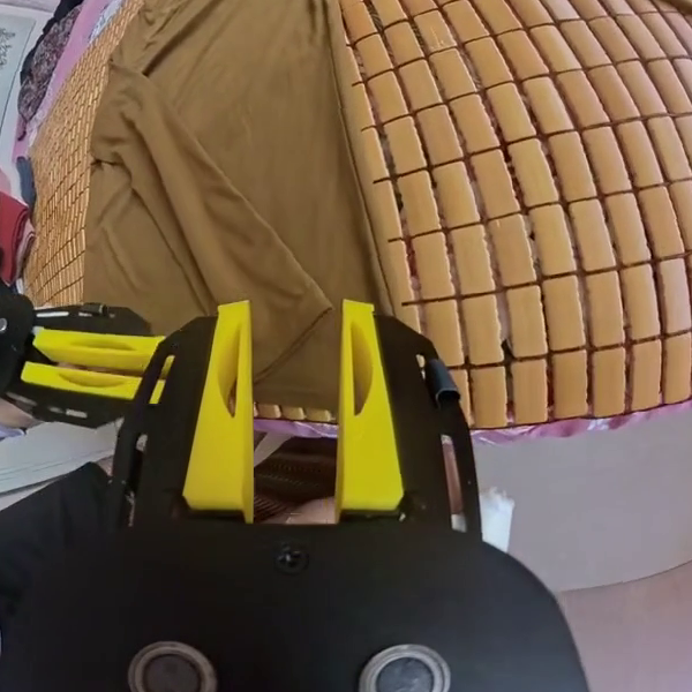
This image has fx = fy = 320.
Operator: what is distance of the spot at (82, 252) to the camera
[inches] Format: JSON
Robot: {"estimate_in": 16.2}
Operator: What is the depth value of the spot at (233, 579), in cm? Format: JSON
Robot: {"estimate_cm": 4.4}
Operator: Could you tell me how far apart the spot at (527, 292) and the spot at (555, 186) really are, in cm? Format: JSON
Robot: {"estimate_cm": 6.6}
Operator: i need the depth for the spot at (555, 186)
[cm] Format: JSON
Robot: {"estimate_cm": 15.7}
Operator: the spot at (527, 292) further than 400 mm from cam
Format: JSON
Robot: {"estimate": false}
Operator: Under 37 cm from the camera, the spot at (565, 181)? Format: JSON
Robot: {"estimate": true}
